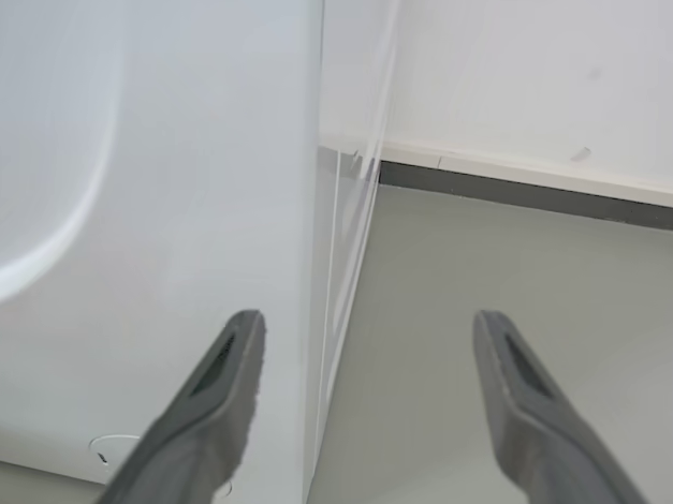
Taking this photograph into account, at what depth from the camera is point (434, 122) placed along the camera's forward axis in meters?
0.842

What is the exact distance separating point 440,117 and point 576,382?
0.445 metres

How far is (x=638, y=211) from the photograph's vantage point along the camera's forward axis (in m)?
0.846

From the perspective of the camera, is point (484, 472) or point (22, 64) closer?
point (22, 64)

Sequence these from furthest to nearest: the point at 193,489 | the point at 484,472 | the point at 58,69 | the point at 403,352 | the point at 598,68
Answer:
1. the point at 598,68
2. the point at 403,352
3. the point at 484,472
4. the point at 58,69
5. the point at 193,489

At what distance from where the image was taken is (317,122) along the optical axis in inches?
7.85

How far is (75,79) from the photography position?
22.5cm

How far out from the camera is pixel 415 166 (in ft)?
2.941

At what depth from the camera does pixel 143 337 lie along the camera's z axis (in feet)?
0.979

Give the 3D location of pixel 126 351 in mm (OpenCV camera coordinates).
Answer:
(-123, 58, 312)

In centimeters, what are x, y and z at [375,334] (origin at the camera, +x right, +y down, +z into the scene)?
(4.9, 10.3, 66.2)

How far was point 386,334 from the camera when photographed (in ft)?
2.173

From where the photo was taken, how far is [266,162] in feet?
0.688

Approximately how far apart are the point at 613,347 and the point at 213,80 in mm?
641

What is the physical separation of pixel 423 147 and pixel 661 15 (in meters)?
0.362

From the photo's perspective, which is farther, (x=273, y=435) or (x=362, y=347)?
(x=362, y=347)

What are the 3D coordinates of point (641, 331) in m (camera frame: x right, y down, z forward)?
(0.407, 0.106, 0.682)

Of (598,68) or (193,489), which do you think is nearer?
(193,489)

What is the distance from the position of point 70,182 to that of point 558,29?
26.82 inches

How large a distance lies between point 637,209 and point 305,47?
833 millimetres

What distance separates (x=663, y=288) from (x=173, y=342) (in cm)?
72.7

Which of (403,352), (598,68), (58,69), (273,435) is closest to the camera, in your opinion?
(58,69)

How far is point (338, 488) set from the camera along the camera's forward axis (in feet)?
1.644
